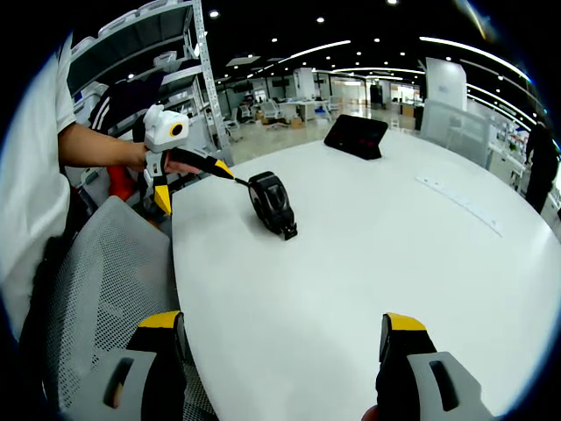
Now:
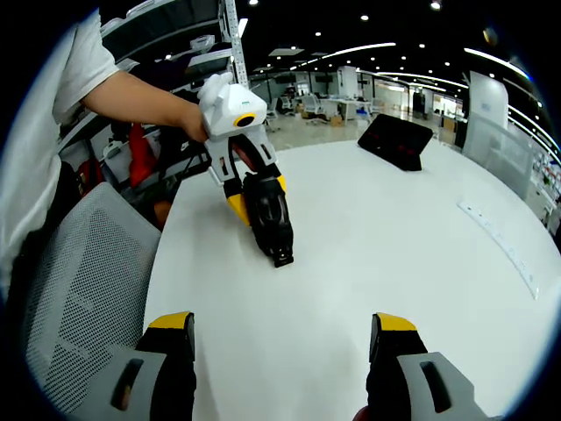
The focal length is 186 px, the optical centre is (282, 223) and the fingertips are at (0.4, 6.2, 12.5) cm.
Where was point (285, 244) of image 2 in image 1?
[289, 222]
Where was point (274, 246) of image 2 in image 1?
[281, 225]
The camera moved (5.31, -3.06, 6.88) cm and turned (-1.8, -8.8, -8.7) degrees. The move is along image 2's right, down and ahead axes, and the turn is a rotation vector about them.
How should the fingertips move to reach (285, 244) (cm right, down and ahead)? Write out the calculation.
In image 1: (289, 222)
Lens distortion: small
With the camera's turn undone = (289, 222) rotated by (1.8, 8.8, 8.7) degrees = (318, 219)
Parallax in x = 318 - 285 = 33 px
Pixels from centre = 318 - 282 = 36 px
Depth = (focal length * move right - pixels from centre * move ahead) / parallax = (186 * 5.31 - 36 * 6.88) / 33 = (987.66 - 247.68) / 33 = 739.98 / 33 = 22.4 cm
Right of the camera = (x - centre x) * depth / focal length = (285 - 282) * 22.4 / 186 = 0.4 cm
Down from the camera = (y - centre y) * depth / focal length = (244 - 223) * 22.4 / 186 = 2.5 cm
From the fingertips = (right, down, depth) - fingertips = (0.4, 2.5, 22.4) - (0.4, 6.2, 12.5) = (0.0, -3.7, 9.9) cm
Between the fingers? no
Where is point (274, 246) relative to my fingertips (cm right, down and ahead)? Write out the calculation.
In image 1: (281, 225)
Lens distortion: small
With the camera's turn undone = (281, 225) rotated by (1.8, 8.8, 8.7) degrees = (310, 221)
Parallax in x = 310 - 274 = 36 px
Pixels from centre = 310 - 282 = 28 px
Depth = (focal length * move right - pixels from centre * move ahead) / parallax = (186 * 5.31 - 28 * 6.88) / 36 = (987.66 - 192.64) / 36 = 795.02 / 36 = 22.1 cm
Right of the camera = (x - centre x) * depth / focal length = (274 - 282) * 22.1 / 186 = -1.0 cm
Down from the camera = (y - centre y) * depth / focal length = (246 - 223) * 22.1 / 186 = 2.7 cm
From the fingertips = (right, down, depth) - fingertips = (-1.0, 2.7, 22.1) - (0.4, 6.2, 12.5) = (-1.4, -3.5, 9.6) cm
Between the fingers? no
